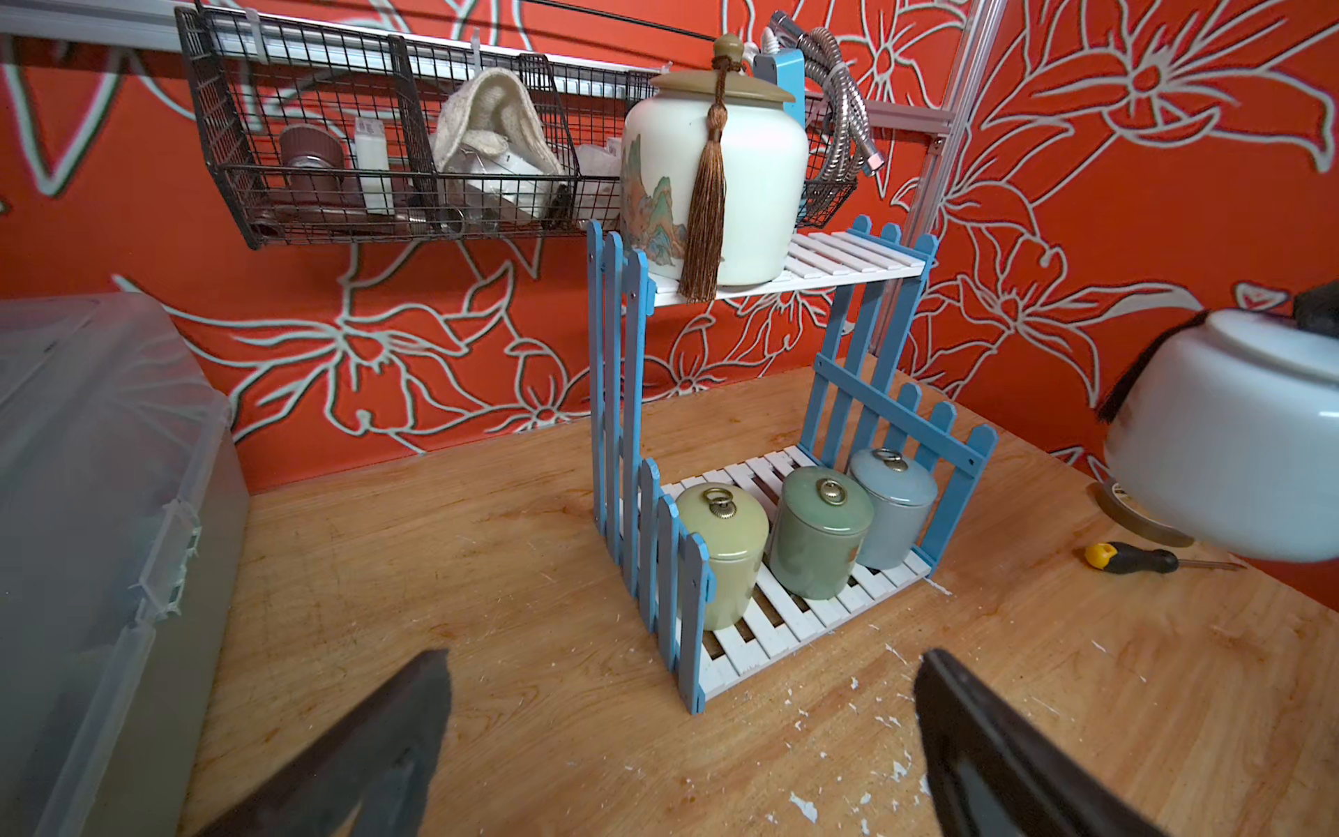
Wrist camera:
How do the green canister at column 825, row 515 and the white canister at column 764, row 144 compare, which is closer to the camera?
The white canister, it seems.
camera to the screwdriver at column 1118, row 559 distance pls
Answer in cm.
It's roughly 50.3 cm from the lens.
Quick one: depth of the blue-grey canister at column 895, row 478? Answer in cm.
Its depth is about 43.4 cm.
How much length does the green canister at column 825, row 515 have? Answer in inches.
It's about 4.3 in long.
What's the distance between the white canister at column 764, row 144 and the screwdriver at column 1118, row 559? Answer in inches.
That's roughly 22.3 in.
